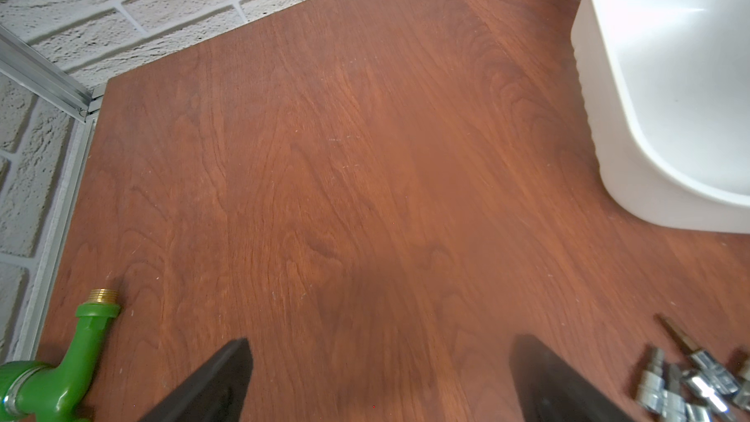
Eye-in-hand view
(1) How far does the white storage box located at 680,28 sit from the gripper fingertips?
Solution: 39.2 cm
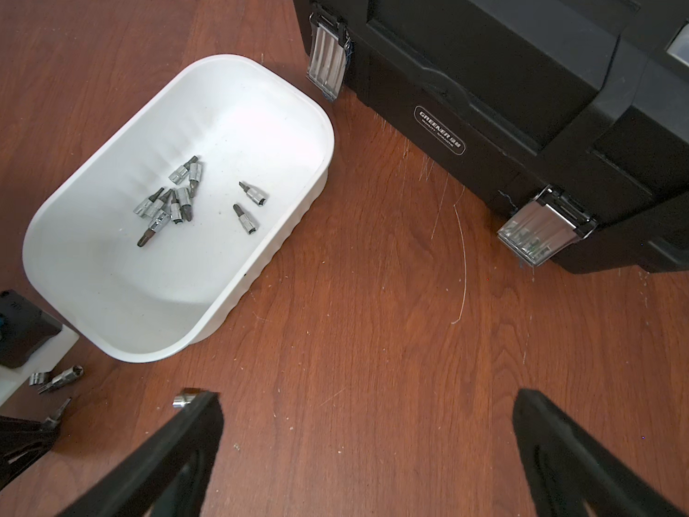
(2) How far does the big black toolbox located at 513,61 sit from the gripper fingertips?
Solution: 20.1 cm
